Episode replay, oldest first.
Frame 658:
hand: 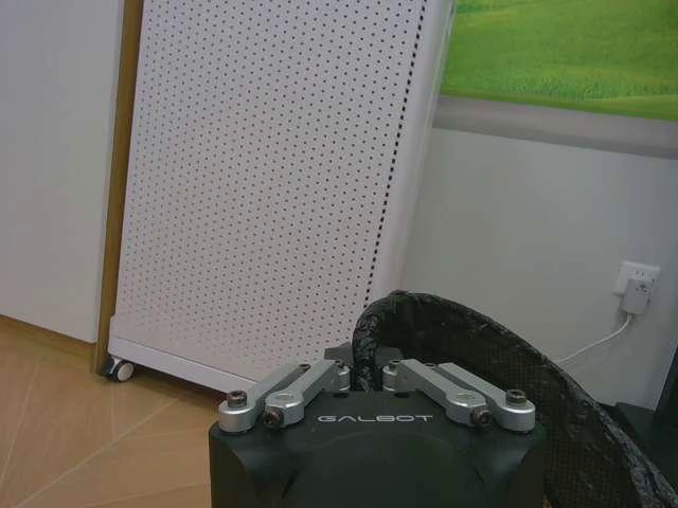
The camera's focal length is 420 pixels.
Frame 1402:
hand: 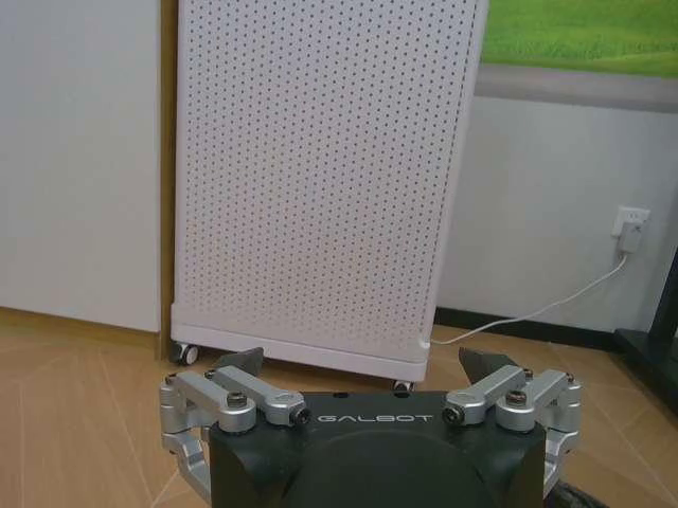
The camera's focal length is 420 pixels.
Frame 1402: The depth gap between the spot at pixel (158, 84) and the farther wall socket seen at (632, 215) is 39 cm.
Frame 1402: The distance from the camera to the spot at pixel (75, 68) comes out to 80 cm.
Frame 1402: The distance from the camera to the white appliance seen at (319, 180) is 80 cm.
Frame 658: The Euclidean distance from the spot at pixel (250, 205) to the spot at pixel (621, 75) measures 93 cm.
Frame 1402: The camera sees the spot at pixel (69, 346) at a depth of 96 cm.
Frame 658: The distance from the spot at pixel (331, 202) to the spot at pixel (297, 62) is 24 cm.
